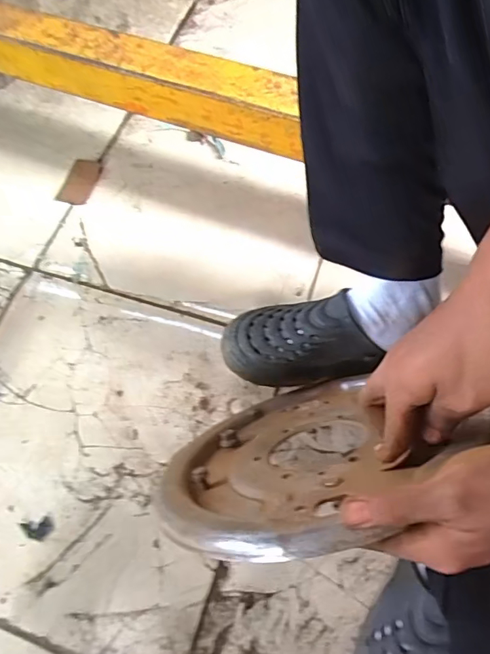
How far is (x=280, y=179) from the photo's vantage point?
71.7 centimetres

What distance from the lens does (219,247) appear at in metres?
0.698

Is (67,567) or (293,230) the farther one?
(293,230)

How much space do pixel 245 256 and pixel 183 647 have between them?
476 millimetres

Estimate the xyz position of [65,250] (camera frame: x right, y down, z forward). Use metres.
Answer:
(-0.260, -0.111, 0.693)

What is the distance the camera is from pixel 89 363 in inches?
24.25

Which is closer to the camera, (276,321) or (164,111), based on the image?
(276,321)

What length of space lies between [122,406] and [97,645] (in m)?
0.248

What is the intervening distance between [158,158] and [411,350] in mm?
596

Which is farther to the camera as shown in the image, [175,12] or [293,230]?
[175,12]

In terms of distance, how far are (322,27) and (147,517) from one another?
19.99 inches

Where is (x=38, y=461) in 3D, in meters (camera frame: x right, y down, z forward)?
(-0.244, 0.158, 0.562)

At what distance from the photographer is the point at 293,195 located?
0.717 meters

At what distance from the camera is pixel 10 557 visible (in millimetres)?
514

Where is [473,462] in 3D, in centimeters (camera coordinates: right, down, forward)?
(12.5, 7.4, 26.0)

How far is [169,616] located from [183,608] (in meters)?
0.015

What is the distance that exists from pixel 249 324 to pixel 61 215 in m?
0.369

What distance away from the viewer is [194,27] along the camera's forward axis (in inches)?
35.08

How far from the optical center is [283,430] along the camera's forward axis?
49.4cm

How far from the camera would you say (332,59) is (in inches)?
15.31

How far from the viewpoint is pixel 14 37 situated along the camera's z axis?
0.651m

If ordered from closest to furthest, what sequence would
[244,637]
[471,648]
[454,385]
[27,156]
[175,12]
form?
[454,385] → [471,648] → [244,637] → [27,156] → [175,12]

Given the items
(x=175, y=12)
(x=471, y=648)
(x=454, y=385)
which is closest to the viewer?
(x=454, y=385)
